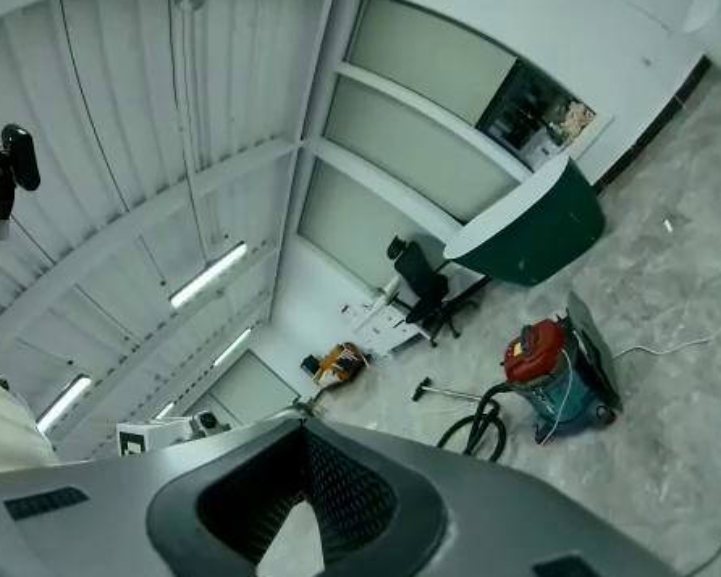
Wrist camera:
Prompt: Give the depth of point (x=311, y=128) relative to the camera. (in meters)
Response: 2.62 meters.

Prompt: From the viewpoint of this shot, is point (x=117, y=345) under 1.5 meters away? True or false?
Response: False.

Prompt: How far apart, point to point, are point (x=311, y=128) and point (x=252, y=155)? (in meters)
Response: 0.83 meters.

